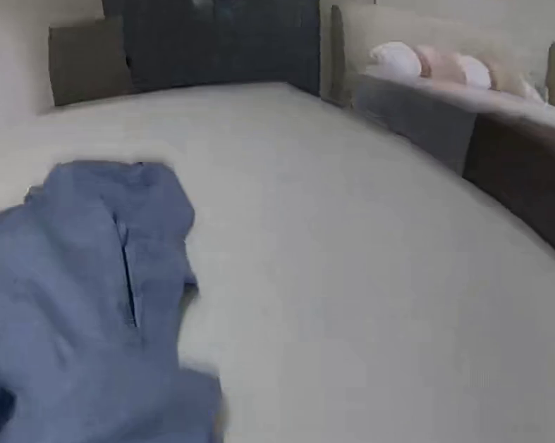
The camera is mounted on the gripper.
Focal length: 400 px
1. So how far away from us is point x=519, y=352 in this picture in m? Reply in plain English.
Roughly 0.276 m.
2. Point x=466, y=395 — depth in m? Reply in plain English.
About 0.234 m.
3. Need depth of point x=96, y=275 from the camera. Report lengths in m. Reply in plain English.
The depth is 0.287 m.
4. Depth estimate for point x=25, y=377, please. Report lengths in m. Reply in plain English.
0.195 m.
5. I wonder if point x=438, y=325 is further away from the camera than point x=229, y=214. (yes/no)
No.
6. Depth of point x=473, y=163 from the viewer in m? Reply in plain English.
Looks like 1.677 m.
